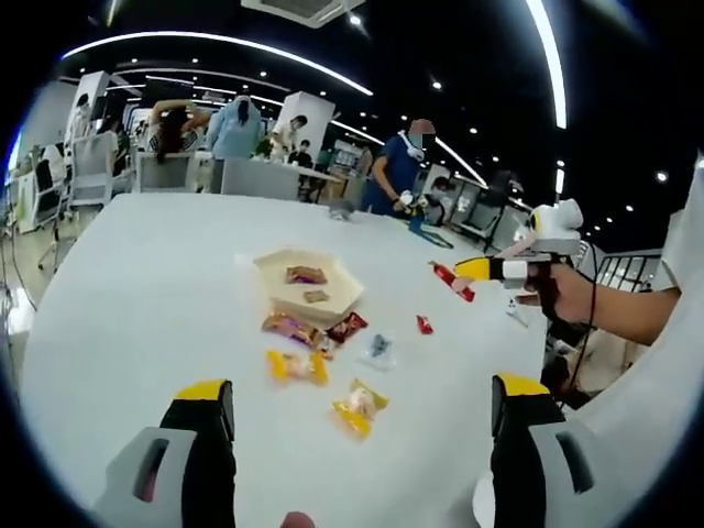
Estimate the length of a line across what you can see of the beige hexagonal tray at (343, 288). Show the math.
Physical size ≈ 19.6 cm
Edges: (259, 271), (358, 296)
Size in the image = √((358 - 259)² + (296 - 271)²) = 102 px
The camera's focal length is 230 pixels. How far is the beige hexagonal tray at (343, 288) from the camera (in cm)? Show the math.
Distance from the camera = focal length · physical size / size in the image = 230 · 19.6 / 102 = 44.2 cm
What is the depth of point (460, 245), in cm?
162.2
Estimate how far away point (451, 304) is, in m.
0.62
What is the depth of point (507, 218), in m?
5.19
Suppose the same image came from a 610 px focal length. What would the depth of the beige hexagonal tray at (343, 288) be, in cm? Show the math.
Distance from the camera = focal length · physical size / size in the image = 610 · 19.6 / 102 = 117.2 cm
